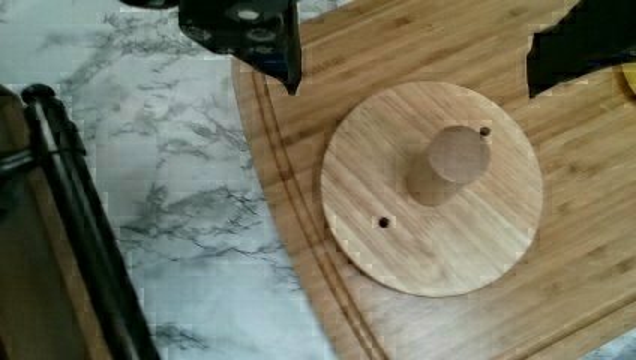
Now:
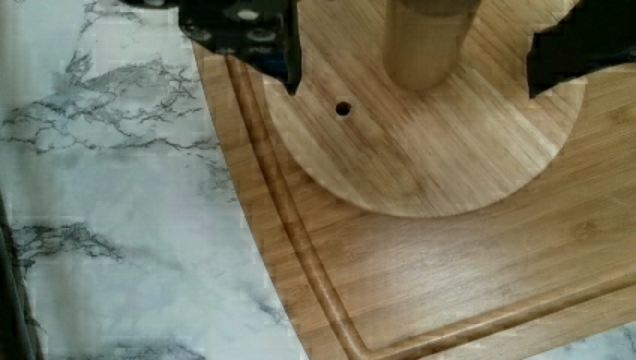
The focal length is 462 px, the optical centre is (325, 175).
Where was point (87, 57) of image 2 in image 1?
[163, 186]
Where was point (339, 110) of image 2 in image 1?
[381, 223]
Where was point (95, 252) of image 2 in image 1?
[184, 345]
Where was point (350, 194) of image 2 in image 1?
[394, 282]
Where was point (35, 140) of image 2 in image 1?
[124, 257]
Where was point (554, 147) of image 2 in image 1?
[528, 239]
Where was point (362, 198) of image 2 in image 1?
[403, 286]
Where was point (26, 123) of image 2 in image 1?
hidden
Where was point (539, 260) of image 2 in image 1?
[525, 316]
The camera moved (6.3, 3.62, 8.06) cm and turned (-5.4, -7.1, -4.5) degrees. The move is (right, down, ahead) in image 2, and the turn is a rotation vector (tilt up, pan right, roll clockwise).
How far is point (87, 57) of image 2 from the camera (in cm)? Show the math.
In image 1: (163, 186)
Lens distortion: small
With the camera's turn undone = (163, 186) rotated by (5.4, 7.1, 4.5) degrees = (226, 133)
Shift in x = 226 − 87 = 139 px
Pixels from centre = 226 − 325 = -99 px
Depth = (focal length × move right − pixels from centre × move ahead) / shift = (462 × 6.3 − (-99) × 8.06) / 139 = (2910.6 − (-797.94)) / 139 = 3708.54 / 139 = 26.7 cm
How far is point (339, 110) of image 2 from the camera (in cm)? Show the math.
In image 1: (381, 223)
Lens distortion: small
With the camera's turn undone = (381, 223) rotated by (5.4, 7.1, 4.5) degrees = (437, 186)
Shift in x = 437 − 339 = 98 px
Pixels from centre = 437 − 325 = 112 px
Depth = (focal length × move right − pixels from centre × move ahead) / shift = (462 × 6.3 − 112 × 8.06) / 98 = (2910.6 − 902.72) / 98 = 2007.88 / 98 = 20.5 cm
